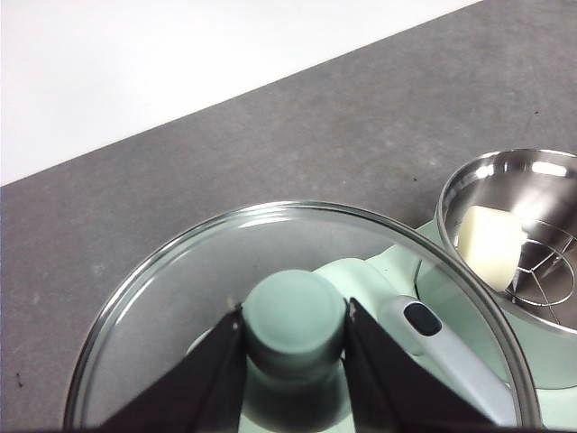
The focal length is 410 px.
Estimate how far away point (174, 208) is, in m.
0.485
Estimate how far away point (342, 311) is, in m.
0.108
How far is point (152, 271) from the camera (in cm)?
16.9
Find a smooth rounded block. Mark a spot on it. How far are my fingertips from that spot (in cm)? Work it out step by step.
Where the fingertips would meet: at (298, 315), depth ≈ 12.3 cm
Smooth rounded block: at (490, 246), depth ≈ 29.5 cm
Forward = object depth − fingertip depth = 29.5 − 12.3 = 17.2 cm
Right of the fingertips ≈ 13.9 cm
Down from the fingertips ≈ -0.8 cm
Distance = √(forward² + right² + down²) = √(17.2² + 13.9² + (-0.8)²) = 22.1 cm
